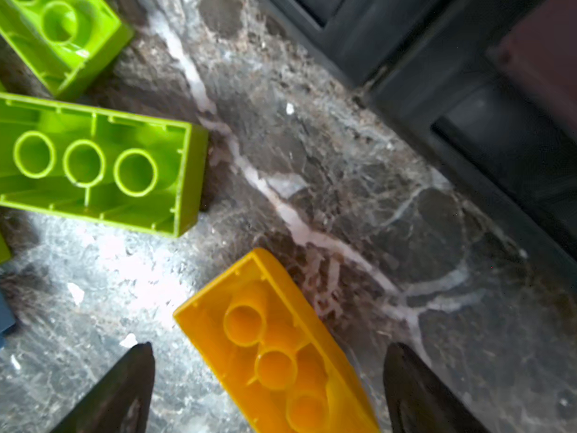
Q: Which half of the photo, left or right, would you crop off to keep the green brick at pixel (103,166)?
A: right
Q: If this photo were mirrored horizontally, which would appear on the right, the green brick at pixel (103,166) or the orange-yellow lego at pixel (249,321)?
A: the green brick
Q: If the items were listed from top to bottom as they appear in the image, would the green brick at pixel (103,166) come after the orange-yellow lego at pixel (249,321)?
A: no
